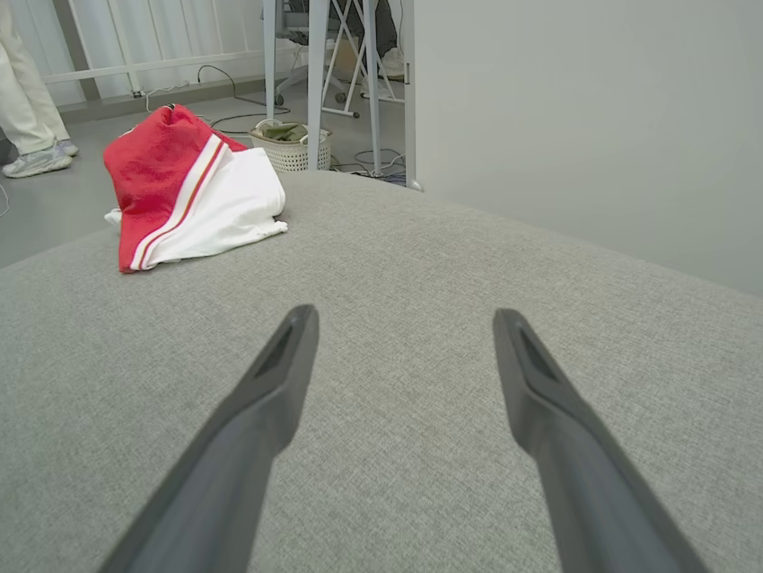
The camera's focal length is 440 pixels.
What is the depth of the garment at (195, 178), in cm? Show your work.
Physical size ≈ 14.4 cm
Edges: (117, 198), (269, 160)
Size in pixels = √((269 - 117)² + (198 - 160)²) = 157 px
Depth = focal length × physical size / size in pixels = 440 × 14.4 / 157 = 40.4 cm
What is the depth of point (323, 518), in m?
0.19
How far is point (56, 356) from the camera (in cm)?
29.9
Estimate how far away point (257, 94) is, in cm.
282.2
